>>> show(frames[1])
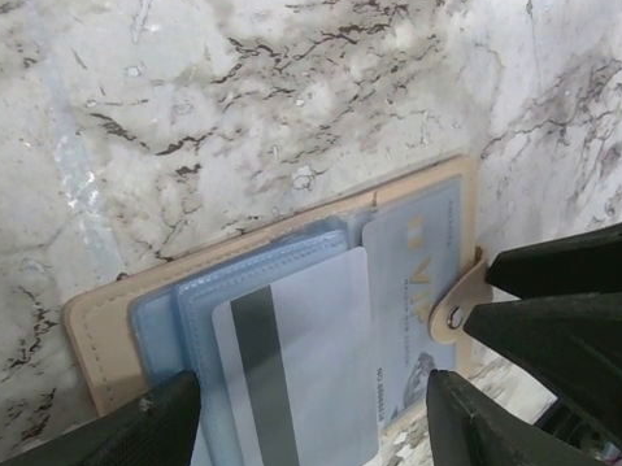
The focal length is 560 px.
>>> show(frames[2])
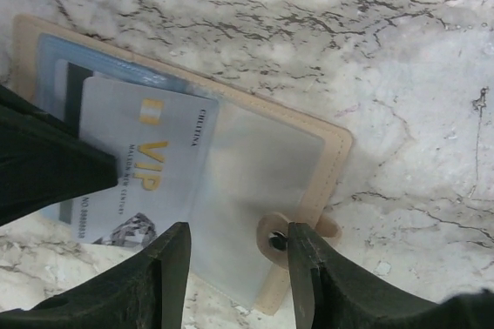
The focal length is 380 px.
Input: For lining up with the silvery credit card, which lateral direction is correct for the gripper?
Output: left
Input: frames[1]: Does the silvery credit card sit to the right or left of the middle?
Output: right
